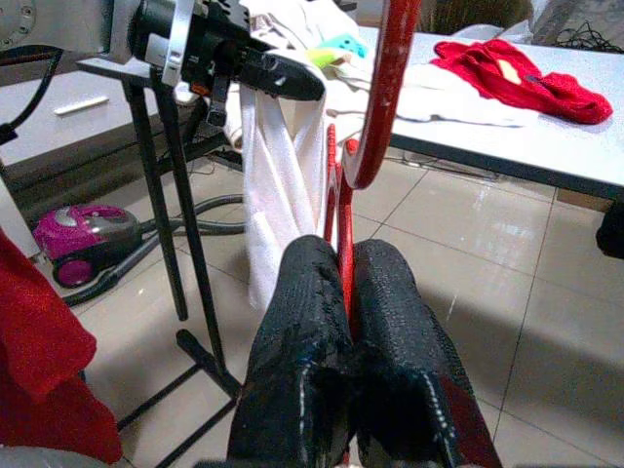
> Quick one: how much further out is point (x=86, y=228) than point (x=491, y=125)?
~0.750 m
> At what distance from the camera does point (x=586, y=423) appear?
~0.899 m
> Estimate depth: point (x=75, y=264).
~1.212 m
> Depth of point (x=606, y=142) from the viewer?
~0.447 m
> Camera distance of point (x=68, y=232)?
~1.210 m
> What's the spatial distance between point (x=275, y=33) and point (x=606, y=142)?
~0.456 m
